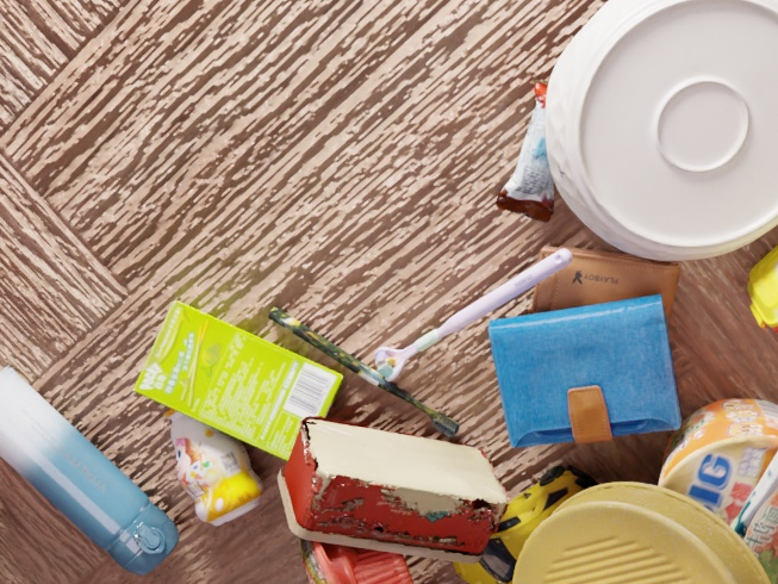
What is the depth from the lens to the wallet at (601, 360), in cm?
82.8
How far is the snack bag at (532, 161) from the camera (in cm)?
80.8
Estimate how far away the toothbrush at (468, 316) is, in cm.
85.4
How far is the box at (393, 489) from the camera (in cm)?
86.6
